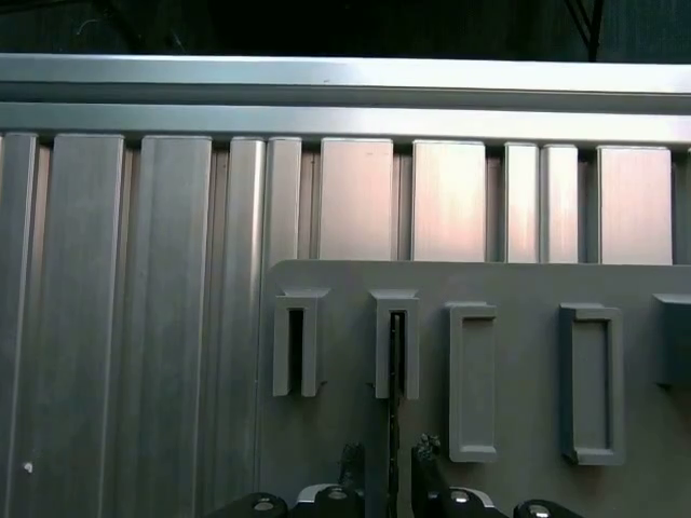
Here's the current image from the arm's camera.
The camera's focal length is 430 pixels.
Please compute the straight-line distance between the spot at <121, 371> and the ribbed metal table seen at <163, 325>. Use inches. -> 1.0
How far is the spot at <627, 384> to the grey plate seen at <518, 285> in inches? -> 2.4
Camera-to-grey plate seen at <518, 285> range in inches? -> 6.9
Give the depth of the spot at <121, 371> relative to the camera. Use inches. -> 7.1
